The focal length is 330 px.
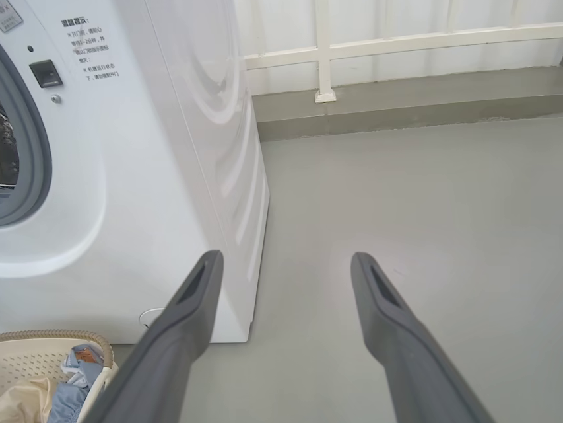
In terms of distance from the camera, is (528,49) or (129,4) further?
(528,49)

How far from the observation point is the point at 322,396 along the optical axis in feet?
1.52

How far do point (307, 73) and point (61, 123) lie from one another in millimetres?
920

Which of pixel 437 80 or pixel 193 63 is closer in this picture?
pixel 193 63

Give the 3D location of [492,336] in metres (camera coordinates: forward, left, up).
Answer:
(0.491, -0.322, -0.190)

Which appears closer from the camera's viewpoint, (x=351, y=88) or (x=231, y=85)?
(x=231, y=85)

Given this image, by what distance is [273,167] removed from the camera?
91.7 centimetres

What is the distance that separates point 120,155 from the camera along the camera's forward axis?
0.969 ft

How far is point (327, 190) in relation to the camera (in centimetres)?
81.0

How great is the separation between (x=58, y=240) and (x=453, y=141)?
36.55 inches

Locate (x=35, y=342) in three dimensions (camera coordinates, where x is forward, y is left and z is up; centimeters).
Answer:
(44.1, 34.7, -18.4)

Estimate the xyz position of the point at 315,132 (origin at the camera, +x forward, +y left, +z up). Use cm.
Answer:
(101.2, -10.6, 25.0)

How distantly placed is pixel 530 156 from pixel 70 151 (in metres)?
0.96

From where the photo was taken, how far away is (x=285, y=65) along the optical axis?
1.06 meters

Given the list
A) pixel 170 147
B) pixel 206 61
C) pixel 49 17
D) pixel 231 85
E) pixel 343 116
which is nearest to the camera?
pixel 49 17

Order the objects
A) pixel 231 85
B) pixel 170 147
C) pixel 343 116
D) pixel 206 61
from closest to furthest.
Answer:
1. pixel 170 147
2. pixel 206 61
3. pixel 231 85
4. pixel 343 116

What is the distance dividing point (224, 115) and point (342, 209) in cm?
39.1

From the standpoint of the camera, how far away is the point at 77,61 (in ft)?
0.79

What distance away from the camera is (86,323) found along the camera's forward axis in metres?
0.49

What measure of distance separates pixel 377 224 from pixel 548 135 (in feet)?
1.87

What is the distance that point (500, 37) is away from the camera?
0.90 meters

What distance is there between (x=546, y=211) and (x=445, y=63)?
2.130 ft

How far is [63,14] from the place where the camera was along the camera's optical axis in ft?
0.72
